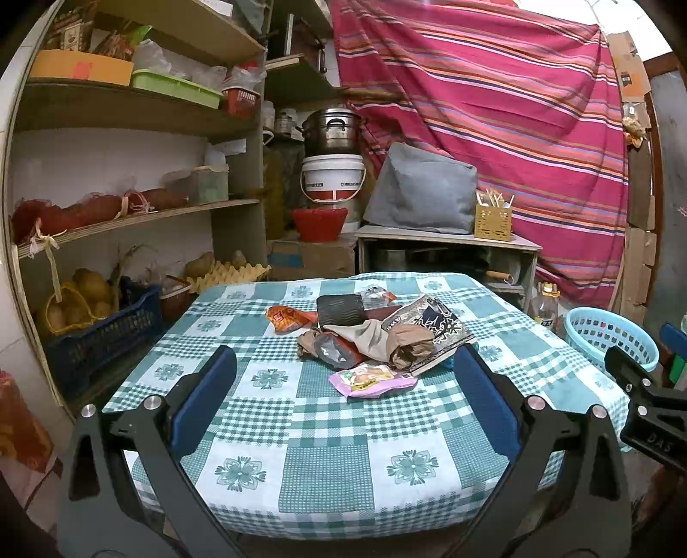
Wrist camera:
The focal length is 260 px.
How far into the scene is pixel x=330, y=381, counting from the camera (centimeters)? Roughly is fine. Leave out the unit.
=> 32
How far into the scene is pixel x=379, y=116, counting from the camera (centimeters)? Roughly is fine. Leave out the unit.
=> 122
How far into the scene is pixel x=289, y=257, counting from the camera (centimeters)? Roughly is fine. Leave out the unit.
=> 101
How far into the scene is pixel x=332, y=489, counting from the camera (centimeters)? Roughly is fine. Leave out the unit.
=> 17
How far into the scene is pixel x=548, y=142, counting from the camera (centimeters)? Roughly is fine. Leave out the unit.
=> 99
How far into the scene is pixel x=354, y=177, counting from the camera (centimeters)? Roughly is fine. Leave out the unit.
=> 118
